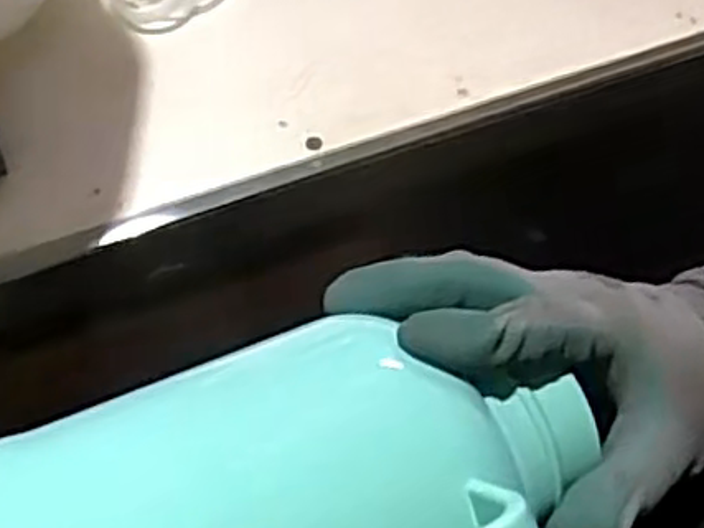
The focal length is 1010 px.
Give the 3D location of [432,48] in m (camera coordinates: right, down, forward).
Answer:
(0.051, -0.137, 0.631)

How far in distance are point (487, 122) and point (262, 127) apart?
5.39 inches

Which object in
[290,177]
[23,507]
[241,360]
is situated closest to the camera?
[23,507]

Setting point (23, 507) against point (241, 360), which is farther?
point (241, 360)

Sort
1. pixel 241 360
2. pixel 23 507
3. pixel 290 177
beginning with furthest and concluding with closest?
1. pixel 290 177
2. pixel 241 360
3. pixel 23 507

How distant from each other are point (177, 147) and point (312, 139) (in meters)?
0.08

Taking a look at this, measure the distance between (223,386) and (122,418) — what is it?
0.04 m

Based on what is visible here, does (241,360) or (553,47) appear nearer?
(241,360)

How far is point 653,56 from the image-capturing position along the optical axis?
638 millimetres

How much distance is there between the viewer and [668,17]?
657 mm

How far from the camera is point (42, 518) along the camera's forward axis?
0.33 meters

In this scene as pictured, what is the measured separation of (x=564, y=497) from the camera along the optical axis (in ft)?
1.22

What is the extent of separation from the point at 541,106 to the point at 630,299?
0.829 feet

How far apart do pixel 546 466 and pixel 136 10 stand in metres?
0.41

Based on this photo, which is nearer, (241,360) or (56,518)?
(56,518)

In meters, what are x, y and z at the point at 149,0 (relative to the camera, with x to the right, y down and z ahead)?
(-0.131, -0.170, 0.637)

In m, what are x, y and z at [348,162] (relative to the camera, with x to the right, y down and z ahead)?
(-0.002, -0.060, 0.591)

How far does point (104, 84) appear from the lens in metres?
0.67

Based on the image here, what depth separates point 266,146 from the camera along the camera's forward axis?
58.4 cm

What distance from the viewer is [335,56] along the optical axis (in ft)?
2.05

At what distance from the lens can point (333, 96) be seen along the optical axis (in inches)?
23.89

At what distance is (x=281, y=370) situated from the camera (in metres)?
0.36

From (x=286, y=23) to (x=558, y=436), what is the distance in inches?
14.46
